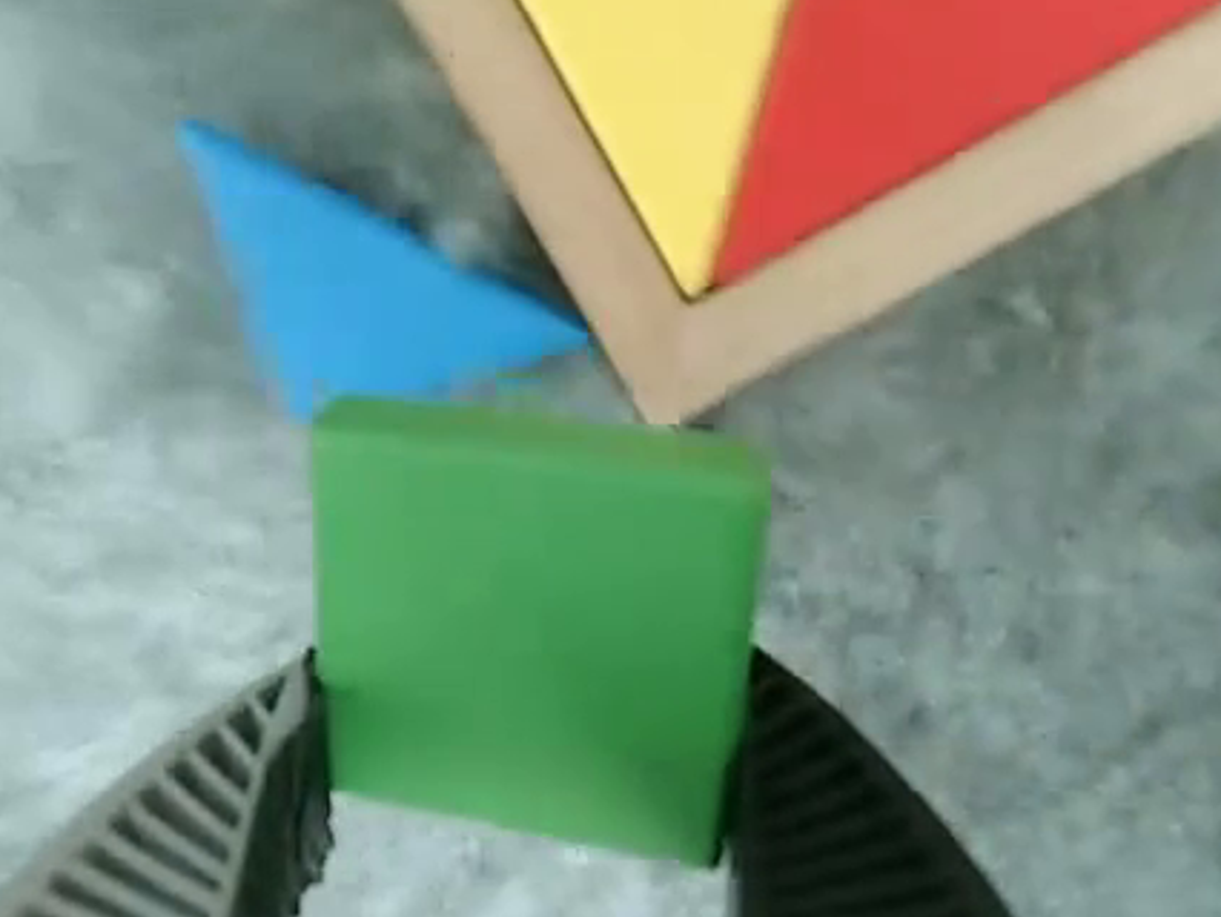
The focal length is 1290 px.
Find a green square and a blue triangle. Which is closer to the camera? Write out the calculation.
Green square: at (537, 586), depth ~ 10.9 cm
Blue triangle: at (359, 313), depth ~ 14.8 cm
Comparison: 10.9 < 14.8
Closer to the camera: green square
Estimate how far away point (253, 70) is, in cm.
14.6
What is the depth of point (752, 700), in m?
0.116
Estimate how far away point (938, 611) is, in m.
0.162
